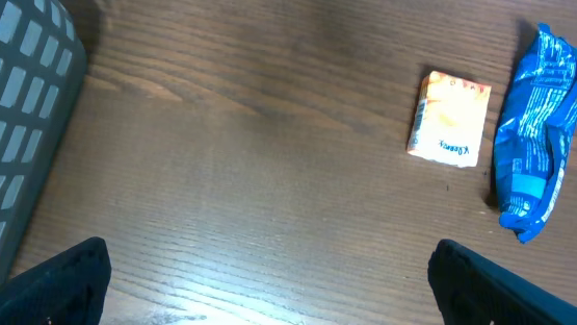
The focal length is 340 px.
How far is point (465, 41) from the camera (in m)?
0.334
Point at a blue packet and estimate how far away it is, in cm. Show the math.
Location: (543, 101)
Opposite edges: (511, 229), (559, 38)
Size in pixels = √((559 - 511)² + (229 - 38)²) = 197 px
True size ≈ 17.4 cm
Depth = focal length × true size / size in pixels = 340 × 17.4 / 197 = 30.0 cm
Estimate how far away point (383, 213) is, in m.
0.310
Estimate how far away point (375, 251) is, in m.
0.305
